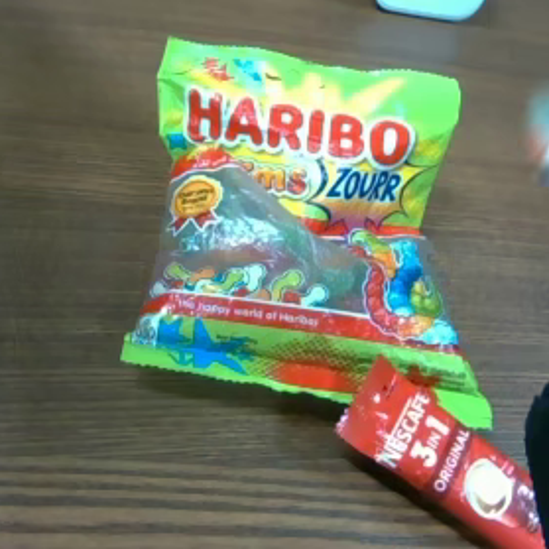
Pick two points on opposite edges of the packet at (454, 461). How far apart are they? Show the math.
Real size: about 2.8 cm
Edges: (428, 499), (474, 433)
Size in pixels = sqrt((474 - 428)^2 + (499 - 433)^2) = 80 px
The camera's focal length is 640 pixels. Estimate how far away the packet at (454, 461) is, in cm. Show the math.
Distance from the camera = focal length * real size / size in pixels = 640 * 2.8 / 80 = 22.4 cm
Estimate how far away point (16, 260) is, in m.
0.265
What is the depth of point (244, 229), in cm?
25.6
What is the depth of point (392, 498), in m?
0.230
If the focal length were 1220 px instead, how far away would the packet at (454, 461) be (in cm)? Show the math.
Distance from the camera = focal length * real size / size in pixels = 1220 * 2.8 / 80 = 42.7 cm
